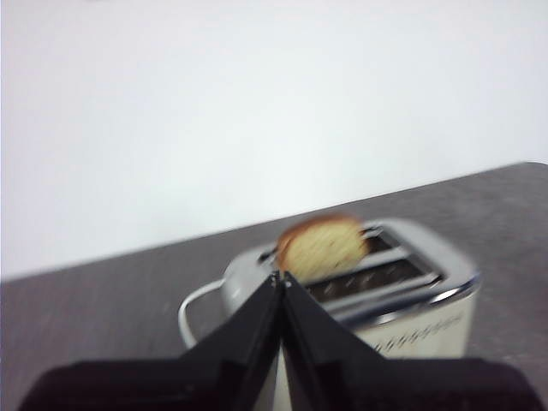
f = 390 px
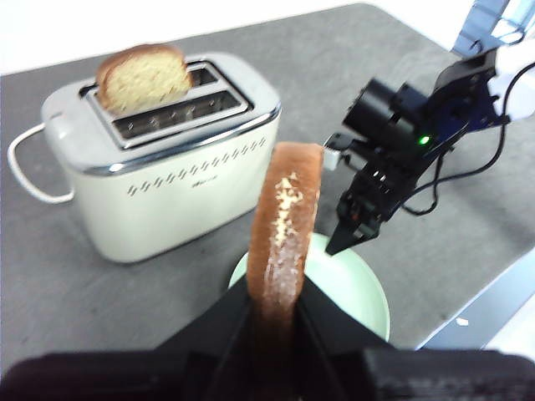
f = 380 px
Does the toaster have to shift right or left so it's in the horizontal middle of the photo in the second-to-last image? left
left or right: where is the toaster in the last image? left
